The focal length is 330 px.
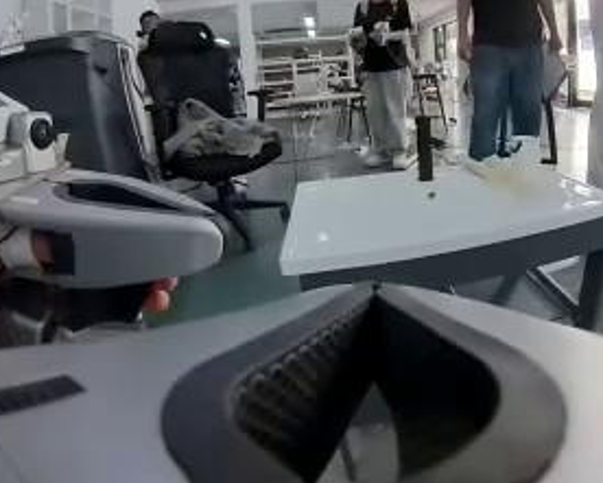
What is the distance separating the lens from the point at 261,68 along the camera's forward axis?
19.595ft

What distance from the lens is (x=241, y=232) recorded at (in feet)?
5.403

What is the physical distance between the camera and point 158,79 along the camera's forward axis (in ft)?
5.176

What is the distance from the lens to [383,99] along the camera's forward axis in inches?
77.84

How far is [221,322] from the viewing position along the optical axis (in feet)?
0.307

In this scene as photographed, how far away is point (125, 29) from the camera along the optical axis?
298.0 cm

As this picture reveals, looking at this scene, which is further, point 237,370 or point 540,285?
point 540,285

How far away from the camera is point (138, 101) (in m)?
1.549

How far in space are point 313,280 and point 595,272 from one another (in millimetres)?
651

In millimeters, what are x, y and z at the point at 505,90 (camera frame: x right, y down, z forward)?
(1026, -716, 1331)

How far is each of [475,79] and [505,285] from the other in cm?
108.1

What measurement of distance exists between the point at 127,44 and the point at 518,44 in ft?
6.316

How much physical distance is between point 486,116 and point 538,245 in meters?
1.188

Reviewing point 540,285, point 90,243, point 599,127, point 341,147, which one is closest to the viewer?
point 90,243

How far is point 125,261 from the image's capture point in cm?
15.6

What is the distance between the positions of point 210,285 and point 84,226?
4.554 feet

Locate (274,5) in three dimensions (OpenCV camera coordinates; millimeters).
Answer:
(-731, -4359, 5289)

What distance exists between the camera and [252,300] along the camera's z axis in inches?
53.71

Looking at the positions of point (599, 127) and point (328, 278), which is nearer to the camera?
point (328, 278)

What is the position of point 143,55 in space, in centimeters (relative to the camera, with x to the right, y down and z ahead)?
(-86.9, -88.4, 151.0)

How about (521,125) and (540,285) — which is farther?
(521,125)

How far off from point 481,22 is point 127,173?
1.823 metres

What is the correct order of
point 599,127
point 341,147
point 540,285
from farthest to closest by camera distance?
point 341,147 > point 599,127 > point 540,285
